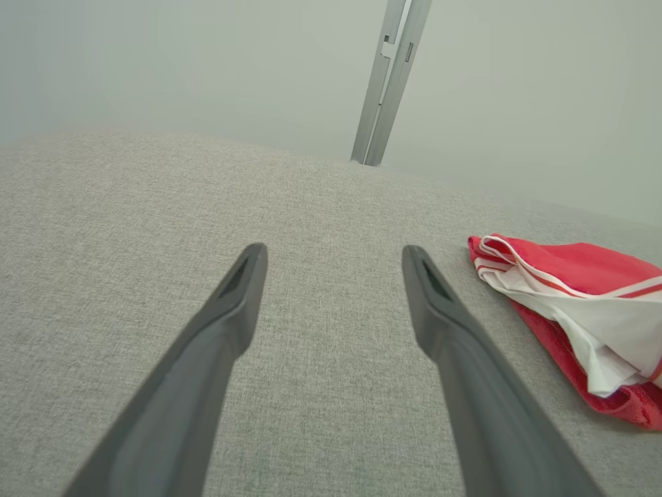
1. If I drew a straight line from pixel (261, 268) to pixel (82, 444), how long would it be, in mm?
138 millimeters
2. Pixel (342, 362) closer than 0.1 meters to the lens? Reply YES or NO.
NO
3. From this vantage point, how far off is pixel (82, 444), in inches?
5.9 inches
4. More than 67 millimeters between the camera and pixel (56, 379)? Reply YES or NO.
YES
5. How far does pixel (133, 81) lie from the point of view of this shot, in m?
0.673 meters
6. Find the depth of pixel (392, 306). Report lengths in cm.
24.2 centimeters
